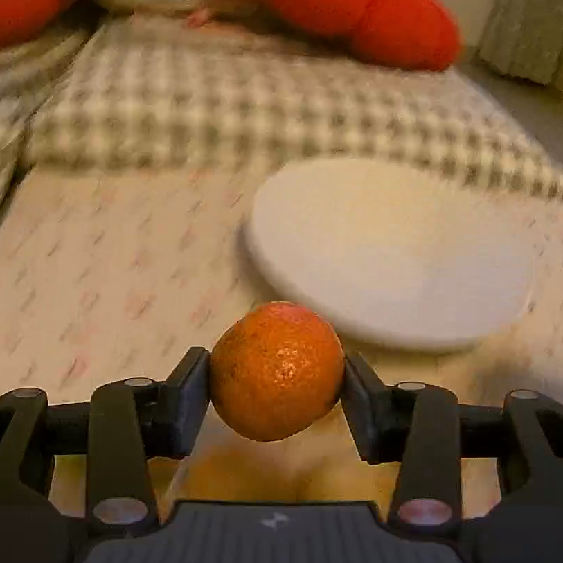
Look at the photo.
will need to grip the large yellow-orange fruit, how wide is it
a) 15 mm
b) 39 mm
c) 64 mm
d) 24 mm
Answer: b
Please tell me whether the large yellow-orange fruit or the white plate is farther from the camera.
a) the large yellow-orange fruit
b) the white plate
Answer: b
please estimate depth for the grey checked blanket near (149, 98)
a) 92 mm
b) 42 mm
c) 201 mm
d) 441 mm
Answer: d
